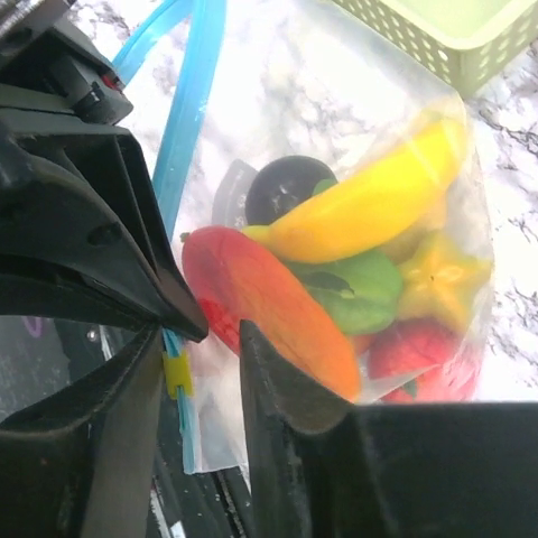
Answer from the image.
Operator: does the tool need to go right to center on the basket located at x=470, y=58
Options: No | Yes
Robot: Yes
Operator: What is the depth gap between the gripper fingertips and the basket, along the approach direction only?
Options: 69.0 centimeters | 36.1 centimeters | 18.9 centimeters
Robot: 18.9 centimeters
